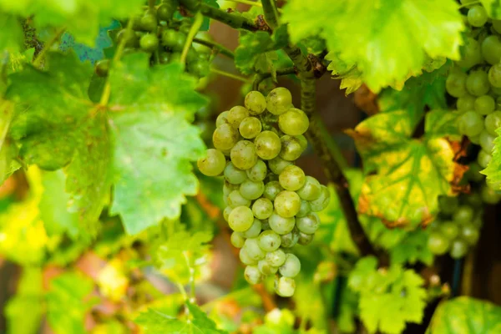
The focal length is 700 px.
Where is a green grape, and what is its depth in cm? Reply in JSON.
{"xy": [293, 122], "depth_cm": 40.3}
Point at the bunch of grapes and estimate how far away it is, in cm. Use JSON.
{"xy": [265, 184], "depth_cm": 42.6}
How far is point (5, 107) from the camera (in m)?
0.38
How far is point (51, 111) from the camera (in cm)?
37.8
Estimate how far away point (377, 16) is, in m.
0.35
